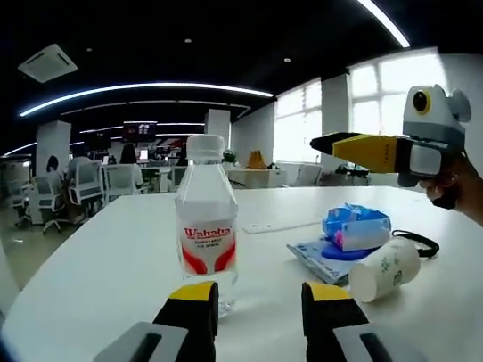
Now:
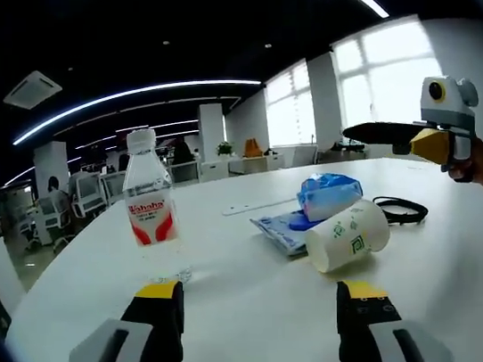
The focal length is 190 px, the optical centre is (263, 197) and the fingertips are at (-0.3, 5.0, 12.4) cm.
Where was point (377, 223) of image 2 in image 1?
[413, 260]
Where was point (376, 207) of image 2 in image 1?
[410, 244]
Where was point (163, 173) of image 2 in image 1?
[230, 192]
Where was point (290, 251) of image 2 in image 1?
[333, 281]
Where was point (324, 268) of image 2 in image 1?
[369, 299]
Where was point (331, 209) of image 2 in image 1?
[365, 242]
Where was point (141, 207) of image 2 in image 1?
[204, 232]
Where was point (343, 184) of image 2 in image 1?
[376, 218]
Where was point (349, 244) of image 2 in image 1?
[392, 278]
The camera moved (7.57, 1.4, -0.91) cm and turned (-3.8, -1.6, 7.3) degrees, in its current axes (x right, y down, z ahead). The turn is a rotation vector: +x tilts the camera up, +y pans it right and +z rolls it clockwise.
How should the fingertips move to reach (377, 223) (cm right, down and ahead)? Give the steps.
Match in image 1: (413, 260)
Lens distortion: too large to triangulate
Estimated depth ≈ 18.3 cm
Right of the camera ≈ 12.7 cm
Down from the camera ≈ 3.0 cm
From the fingertips = (right, down, depth) − fingertips = (12.7, 3.0, 18.3) − (-0.3, 5.0, 12.4) = (13.0, -2.0, 5.9) cm
If I closed now, would that point be between the fingertips? no
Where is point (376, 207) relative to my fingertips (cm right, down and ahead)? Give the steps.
Match in image 1: (410, 244)
Lens distortion: too large to triangulate
Estimated depth ≈ 19.4 cm
Right of the camera ≈ 13.2 cm
Down from the camera ≈ 1.2 cm
From the fingertips = (right, down, depth) − fingertips = (13.2, 1.2, 19.4) − (-0.3, 5.0, 12.4) = (13.5, -3.8, 7.0) cm
If I closed now, would that point be between the fingertips? no
